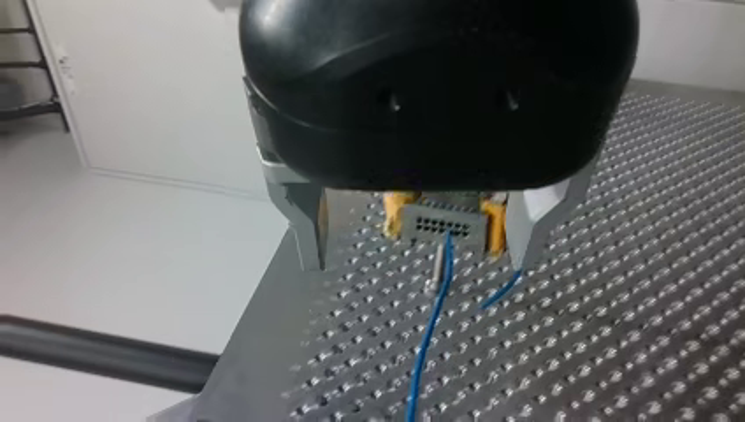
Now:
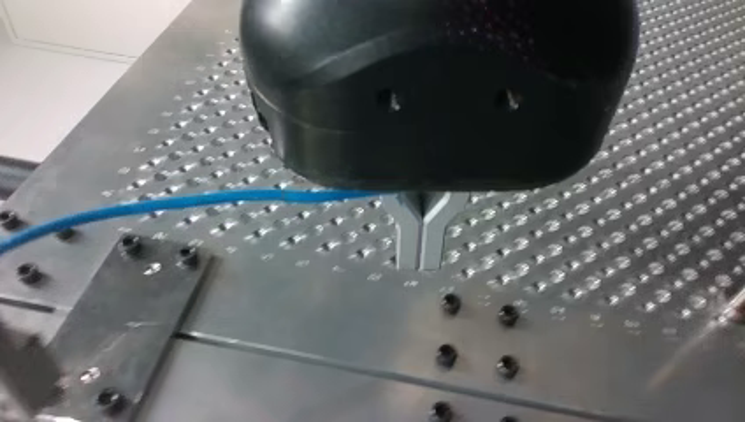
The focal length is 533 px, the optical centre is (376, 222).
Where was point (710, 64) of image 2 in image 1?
out of view
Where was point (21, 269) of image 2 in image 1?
out of view
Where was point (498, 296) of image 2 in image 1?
out of view
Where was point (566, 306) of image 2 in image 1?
out of view
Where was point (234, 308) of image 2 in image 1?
out of view
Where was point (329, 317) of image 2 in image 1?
out of view
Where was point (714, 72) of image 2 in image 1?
out of view
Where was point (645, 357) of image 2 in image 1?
out of view
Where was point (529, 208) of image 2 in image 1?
[690, 401]
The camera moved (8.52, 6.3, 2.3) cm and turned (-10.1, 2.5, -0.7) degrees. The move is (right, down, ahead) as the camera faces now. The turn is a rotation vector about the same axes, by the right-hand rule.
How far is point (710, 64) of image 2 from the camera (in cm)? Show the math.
Match in image 1: out of view, so can't triangulate
Estimated depth ≈ 49.8 cm
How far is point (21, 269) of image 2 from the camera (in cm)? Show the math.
Match in image 1: out of view, so can't triangulate
Estimated depth ≈ 26.9 cm
